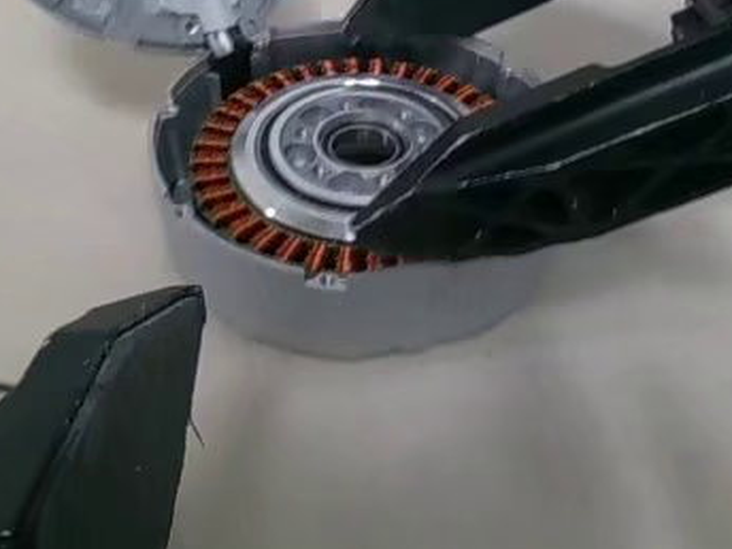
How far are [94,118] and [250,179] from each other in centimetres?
7.2

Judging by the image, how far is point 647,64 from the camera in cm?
12.3

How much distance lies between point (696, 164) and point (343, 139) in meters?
0.079

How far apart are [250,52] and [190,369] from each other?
0.109 m

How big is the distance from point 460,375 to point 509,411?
1.2cm

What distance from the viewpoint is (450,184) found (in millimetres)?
134

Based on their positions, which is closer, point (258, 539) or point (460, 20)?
point (258, 539)

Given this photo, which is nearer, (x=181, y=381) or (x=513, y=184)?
(x=181, y=381)

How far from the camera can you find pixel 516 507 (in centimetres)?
15.4

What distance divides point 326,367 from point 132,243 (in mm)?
55

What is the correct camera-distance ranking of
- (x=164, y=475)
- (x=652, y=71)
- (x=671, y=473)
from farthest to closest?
(x=671, y=473) → (x=652, y=71) → (x=164, y=475)

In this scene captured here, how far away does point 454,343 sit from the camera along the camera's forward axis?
7.01 inches

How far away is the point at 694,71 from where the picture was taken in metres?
0.120

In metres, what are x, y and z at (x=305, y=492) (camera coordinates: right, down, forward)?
(-0.010, 0.039, 0.153)

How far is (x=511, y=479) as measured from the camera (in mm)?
157

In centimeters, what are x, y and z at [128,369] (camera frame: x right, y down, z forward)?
(-2.2, 0.9, 8.0)

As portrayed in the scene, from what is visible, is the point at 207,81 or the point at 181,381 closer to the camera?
the point at 181,381

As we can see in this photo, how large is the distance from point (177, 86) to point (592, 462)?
11.7 centimetres

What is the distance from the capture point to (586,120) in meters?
0.123

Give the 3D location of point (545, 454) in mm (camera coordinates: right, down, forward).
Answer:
(35, 34, 161)

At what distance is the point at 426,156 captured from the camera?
143 millimetres

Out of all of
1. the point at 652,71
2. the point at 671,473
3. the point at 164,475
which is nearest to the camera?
the point at 164,475

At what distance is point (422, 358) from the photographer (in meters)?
0.175
